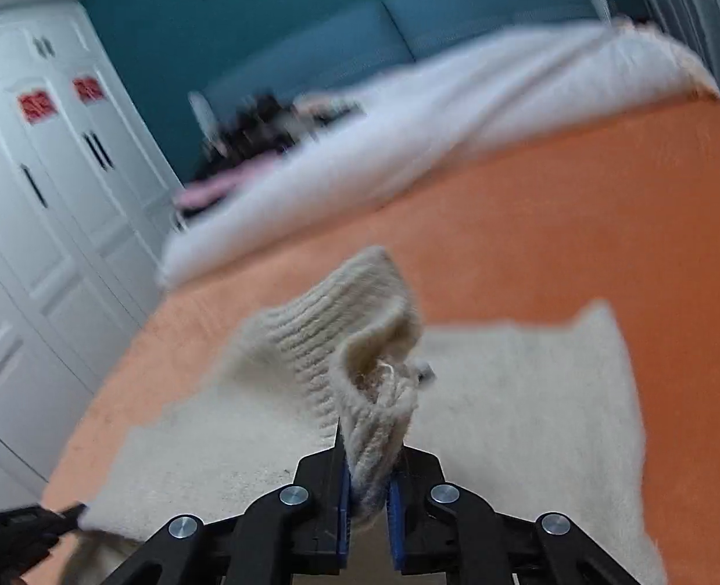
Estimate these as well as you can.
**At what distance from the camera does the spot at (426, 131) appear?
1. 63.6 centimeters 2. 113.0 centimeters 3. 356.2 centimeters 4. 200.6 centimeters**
1

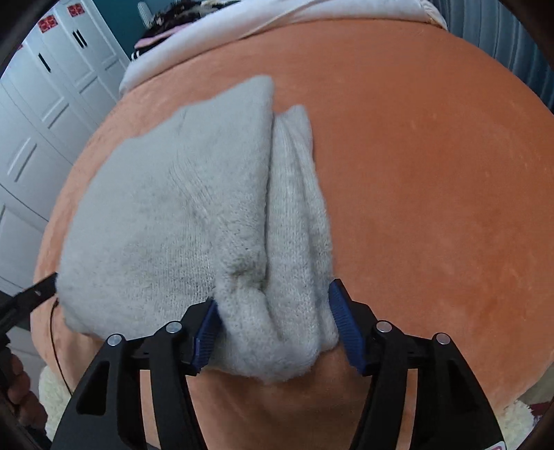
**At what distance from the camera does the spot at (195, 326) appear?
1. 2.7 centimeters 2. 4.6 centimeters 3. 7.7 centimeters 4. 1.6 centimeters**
3

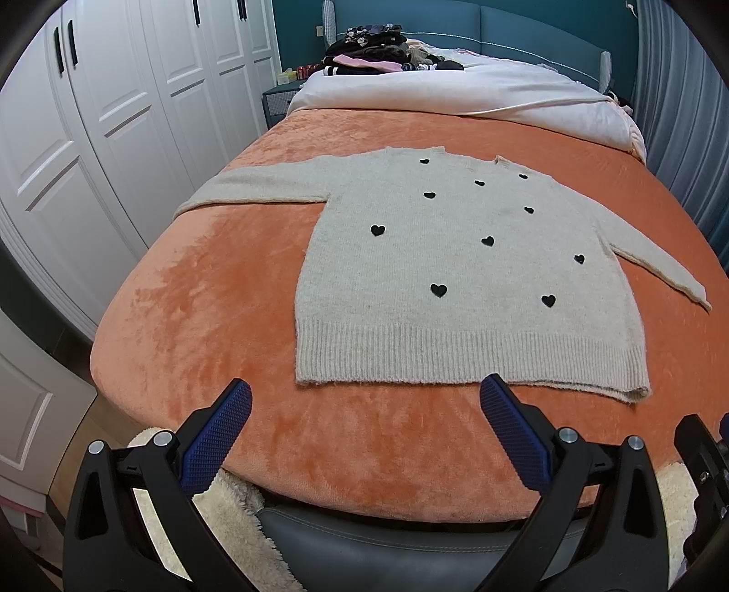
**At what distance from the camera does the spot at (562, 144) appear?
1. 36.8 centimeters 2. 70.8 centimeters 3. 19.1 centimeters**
2

